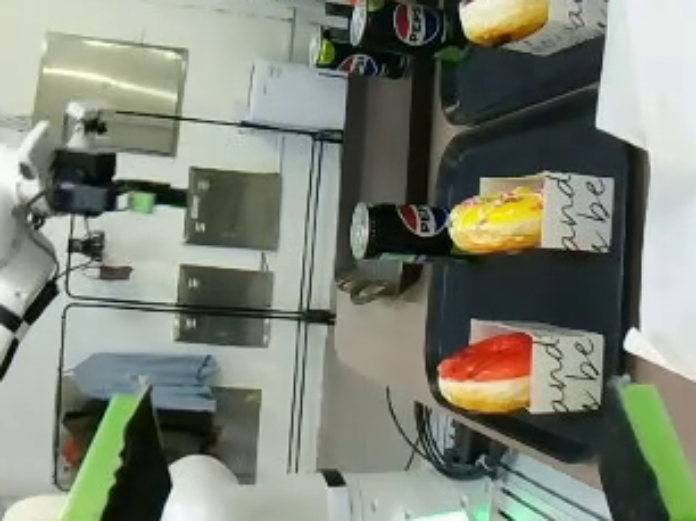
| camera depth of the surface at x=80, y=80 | 3.8 meters. |
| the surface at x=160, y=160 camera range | 3.9 meters. |
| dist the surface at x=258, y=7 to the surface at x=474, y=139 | 3.4 meters. |
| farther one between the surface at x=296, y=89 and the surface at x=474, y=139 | The surface at x=296, y=89. |
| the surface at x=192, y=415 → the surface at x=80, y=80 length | 1.7 meters. |
